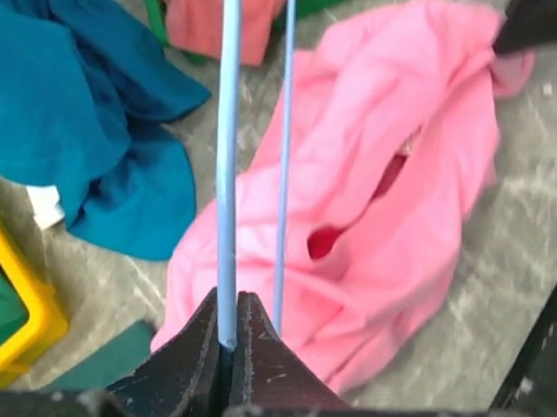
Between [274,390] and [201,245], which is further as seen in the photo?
[201,245]

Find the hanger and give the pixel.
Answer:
[230, 111]

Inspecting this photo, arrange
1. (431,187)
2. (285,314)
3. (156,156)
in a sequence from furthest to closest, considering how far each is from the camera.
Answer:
(156,156) → (431,187) → (285,314)

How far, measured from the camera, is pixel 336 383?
1.178 ft

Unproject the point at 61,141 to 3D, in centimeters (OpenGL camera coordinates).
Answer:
(-12.1, 3.7, -29.9)

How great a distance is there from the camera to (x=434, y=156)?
0.40 metres

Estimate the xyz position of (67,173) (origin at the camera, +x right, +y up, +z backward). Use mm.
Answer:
(-122, 20, -310)

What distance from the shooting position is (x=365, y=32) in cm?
43.5

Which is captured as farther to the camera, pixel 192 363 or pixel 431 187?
pixel 431 187

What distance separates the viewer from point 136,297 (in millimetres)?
472

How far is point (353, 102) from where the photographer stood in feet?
1.35

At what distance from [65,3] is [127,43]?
97 millimetres

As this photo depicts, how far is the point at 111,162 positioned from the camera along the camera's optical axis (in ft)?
1.09

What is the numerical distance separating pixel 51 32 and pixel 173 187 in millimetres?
186

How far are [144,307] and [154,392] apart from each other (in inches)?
16.04

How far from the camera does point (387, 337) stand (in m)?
0.37

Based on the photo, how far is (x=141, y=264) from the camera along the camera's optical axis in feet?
1.58

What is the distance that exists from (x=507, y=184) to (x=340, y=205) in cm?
14.1
